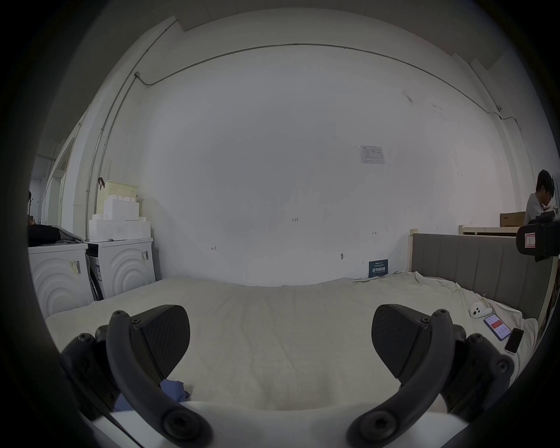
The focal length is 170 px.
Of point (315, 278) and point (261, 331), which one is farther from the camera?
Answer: point (315, 278)
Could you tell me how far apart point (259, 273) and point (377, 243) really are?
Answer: 93.5 centimetres
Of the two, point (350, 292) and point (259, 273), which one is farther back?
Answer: point (259, 273)
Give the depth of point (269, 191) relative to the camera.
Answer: 120.4 centimetres
